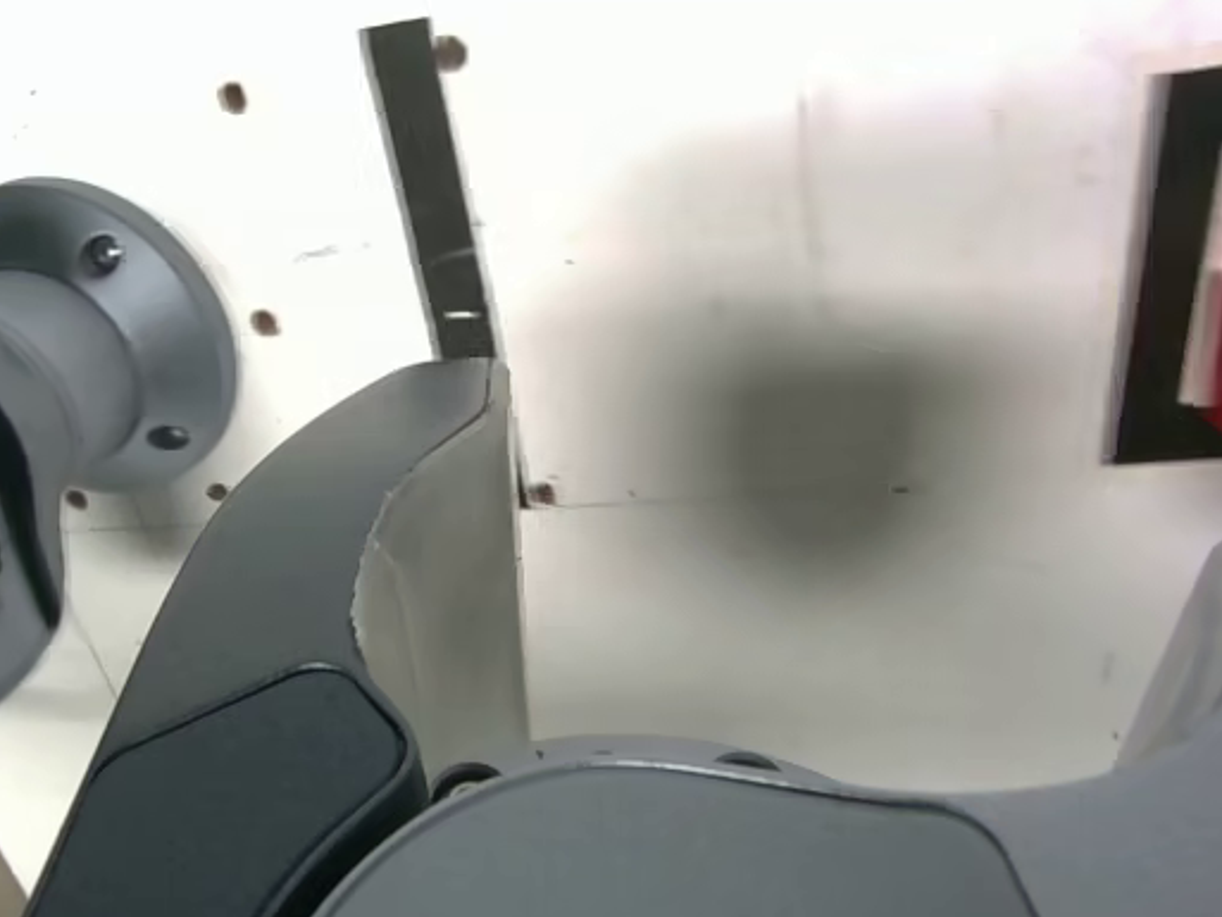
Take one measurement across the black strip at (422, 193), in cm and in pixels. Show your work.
Physical size ≈ 1.9 cm
Opposite edges: (397, 199), (463, 185)
Apparent size = √((463 − 397)² + (199 − 185)²) = 67 px
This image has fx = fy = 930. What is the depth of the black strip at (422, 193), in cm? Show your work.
Depth = focal length × physical size / apparent size = 930 × 1.9 / 67 = 26.4 cm
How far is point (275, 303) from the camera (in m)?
0.287
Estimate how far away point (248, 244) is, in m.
0.279
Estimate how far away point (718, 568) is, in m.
0.306
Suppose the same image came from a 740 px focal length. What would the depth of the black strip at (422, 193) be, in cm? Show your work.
Depth = focal length × physical size / apparent size = 740 × 1.9 / 67 = 21.0 cm
